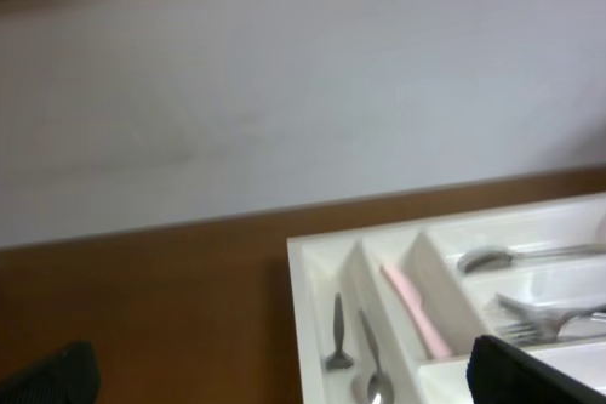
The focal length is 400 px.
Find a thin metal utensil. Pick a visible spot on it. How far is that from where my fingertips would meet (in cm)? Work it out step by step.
Where the fingertips would meet: pixel (282, 358), depth ≈ 9.5 cm
Thin metal utensil: pixel (487, 259), depth ≈ 49.0 cm
Forward = object depth - fingertip depth = 49.0 - 9.5 = 39.5 cm
Right of the fingertips ≈ 25.3 cm
Down from the fingertips ≈ 1.6 cm
Total distance = √(forward² + right² + down²) = √(39.5² + 25.3² + 1.6²) = 46.9 cm
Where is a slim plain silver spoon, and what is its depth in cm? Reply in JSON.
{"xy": [379, 383], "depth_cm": 35.1}
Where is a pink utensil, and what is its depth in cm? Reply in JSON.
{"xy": [410, 295], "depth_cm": 45.4}
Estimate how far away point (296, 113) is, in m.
0.62
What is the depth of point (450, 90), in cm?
61.4
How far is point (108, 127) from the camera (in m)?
0.61
